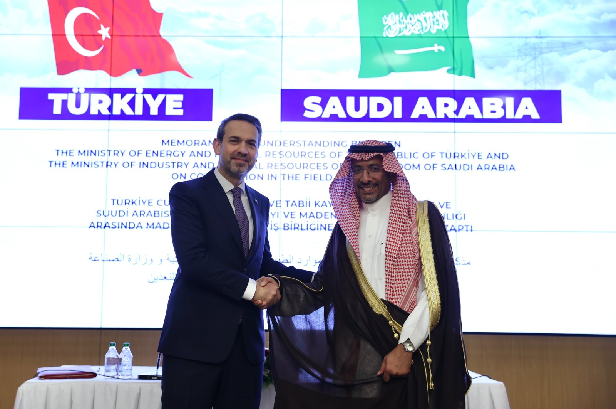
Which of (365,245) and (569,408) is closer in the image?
(365,245)

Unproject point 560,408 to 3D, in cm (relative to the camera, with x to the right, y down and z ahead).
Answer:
(188, 151, 397)

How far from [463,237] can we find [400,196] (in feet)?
5.09

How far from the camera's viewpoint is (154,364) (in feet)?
13.3

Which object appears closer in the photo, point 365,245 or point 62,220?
point 365,245

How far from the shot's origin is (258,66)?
3854 millimetres

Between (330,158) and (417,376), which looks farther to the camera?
(330,158)

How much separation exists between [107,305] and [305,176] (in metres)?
1.65

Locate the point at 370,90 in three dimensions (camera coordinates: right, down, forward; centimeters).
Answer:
(45, -81, 384)

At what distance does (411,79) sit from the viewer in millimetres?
3854

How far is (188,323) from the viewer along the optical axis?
2.28 m

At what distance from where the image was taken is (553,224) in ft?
12.2

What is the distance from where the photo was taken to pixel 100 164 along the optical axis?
3799 millimetres

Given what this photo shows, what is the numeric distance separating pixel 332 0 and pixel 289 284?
238 cm

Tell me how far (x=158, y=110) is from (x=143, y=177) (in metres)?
0.50

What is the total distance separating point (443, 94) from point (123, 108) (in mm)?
2298

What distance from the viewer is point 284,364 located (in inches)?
89.7

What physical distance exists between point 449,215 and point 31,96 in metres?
3.09

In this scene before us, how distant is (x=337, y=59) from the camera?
3.86 meters

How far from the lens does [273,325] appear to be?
2375 mm

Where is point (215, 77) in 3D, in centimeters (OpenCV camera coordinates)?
(-67, -92, 386)
